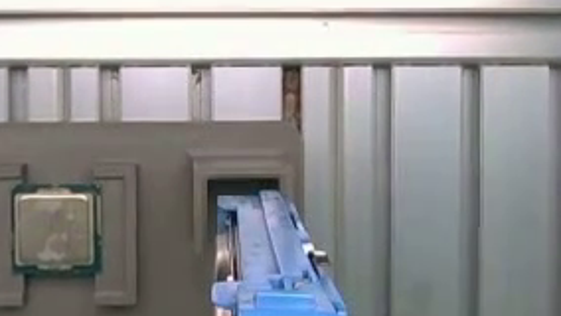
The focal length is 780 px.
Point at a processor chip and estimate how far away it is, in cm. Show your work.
Position in the image: (56, 218)
Edges: (55, 186), (55, 271)
Apparent size = 271 − 186 = 85 px
Real size ≈ 3.5 cm
Depth = focal length × real size ÷ apparent size = 780 × 3.5 ÷ 85 = 32.1 cm
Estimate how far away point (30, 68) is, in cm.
33.9
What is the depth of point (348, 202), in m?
0.344
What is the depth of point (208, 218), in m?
0.320
